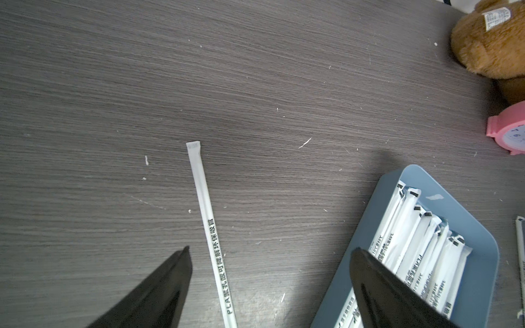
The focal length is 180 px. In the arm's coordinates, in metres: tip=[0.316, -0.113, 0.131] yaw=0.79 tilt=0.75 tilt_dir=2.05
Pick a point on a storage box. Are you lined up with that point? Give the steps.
Storage box: at (480, 255)
Going straight down, the gripper lands at: (237, 232)
Error right in the image ≈ 0.343 m
Error up in the image ≈ -0.038 m
Image right, in the arm's axes = (cos(yaw), sin(yaw)) = (cos(0.79), sin(0.79)) = (0.704, 0.710)
Image up, in the arm's axes = (-sin(yaw), cos(yaw)) = (-0.710, 0.704)
Move = error right × image right + error up × image up = 0.343 × (0.704, 0.710) + (-0.038) × (-0.710, 0.704) = (0.268, 0.217) m
Target = tip + move = (0.316, -0.113) + (0.268, 0.217) = (0.584, 0.104) m
Length of the move = √(0.268² + 0.217²) = 0.345 m
Lined up (within 0.02 m)? 0.345 ≥ 0.02, so no
